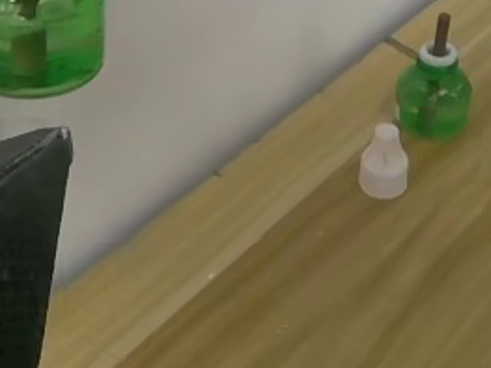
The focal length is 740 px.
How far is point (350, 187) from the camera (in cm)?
42.8
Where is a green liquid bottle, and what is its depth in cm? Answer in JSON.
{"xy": [28, 42], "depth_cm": 19.6}
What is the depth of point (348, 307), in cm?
36.4
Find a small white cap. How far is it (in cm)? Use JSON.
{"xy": [385, 161], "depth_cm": 41.6}
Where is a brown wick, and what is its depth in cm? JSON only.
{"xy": [443, 17], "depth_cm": 44.3}
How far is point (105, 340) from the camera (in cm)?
36.3
